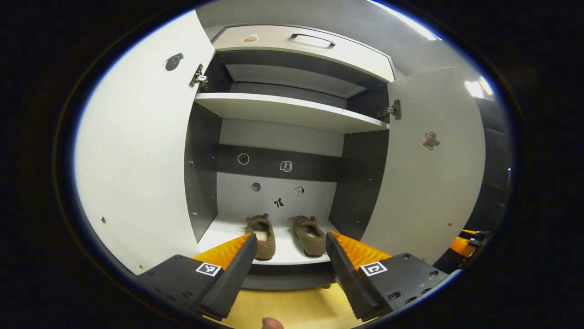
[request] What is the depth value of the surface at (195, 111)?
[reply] About 27.9 centimetres.
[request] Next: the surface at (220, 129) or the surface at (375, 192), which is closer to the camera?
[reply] The surface at (375, 192).
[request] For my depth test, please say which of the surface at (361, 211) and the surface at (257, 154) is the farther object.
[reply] The surface at (257, 154).
